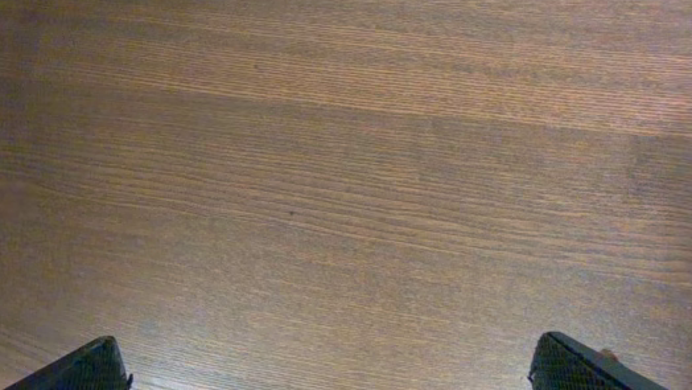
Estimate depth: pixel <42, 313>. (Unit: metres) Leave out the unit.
0.381
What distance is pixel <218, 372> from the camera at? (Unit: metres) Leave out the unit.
0.354
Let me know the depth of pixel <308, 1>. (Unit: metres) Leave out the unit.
0.368
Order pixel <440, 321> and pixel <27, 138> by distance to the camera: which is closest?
pixel <440, 321>
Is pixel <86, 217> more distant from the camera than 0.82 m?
No.
